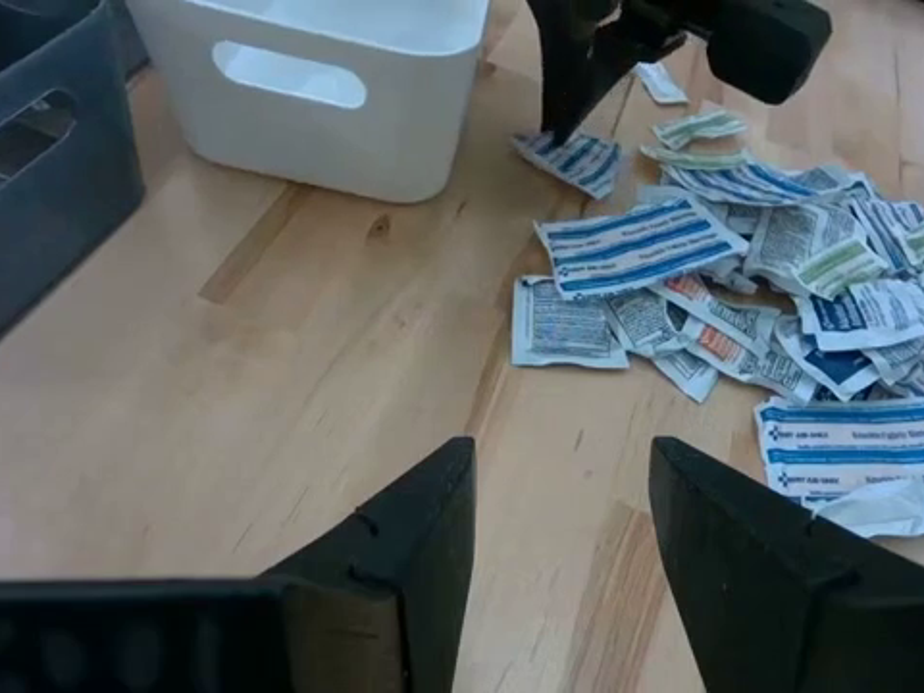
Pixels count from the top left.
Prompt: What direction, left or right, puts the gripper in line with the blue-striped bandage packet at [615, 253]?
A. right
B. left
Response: A

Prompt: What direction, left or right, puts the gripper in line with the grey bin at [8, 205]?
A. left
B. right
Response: A

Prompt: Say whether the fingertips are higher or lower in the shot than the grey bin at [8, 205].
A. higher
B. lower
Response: B

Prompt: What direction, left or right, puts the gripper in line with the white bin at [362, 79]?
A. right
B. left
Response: B

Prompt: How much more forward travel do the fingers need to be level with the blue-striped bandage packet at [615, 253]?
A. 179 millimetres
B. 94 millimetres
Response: A

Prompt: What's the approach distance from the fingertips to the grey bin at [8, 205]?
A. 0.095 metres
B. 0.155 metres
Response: A

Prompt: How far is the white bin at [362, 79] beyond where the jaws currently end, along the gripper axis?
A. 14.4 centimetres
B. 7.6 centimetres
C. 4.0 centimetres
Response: A

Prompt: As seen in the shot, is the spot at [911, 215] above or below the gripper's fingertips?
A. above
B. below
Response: A

